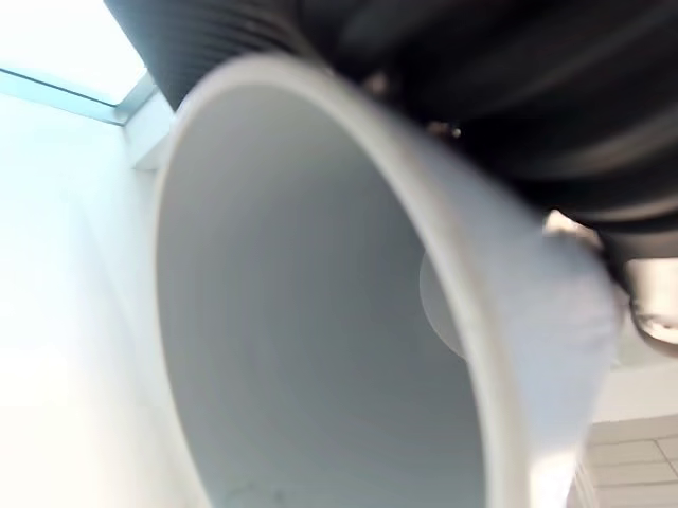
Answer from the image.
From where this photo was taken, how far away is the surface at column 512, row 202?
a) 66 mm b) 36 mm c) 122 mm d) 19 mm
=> a) 66 mm
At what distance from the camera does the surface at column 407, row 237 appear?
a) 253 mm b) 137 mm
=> b) 137 mm
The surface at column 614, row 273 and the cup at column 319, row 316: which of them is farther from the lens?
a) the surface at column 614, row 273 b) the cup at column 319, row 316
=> b) the cup at column 319, row 316
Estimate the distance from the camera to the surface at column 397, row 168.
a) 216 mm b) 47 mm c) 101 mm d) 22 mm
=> b) 47 mm
